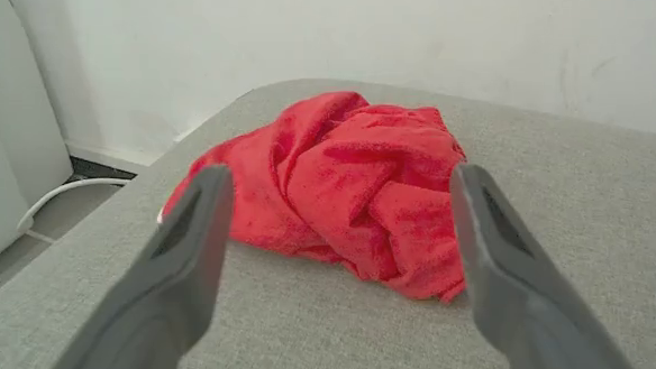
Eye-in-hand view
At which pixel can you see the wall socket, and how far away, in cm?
I don't see any wall socket in this image.

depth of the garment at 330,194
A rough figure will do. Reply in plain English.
In camera coordinates, the garment at 330,194 has a depth of 28 cm.

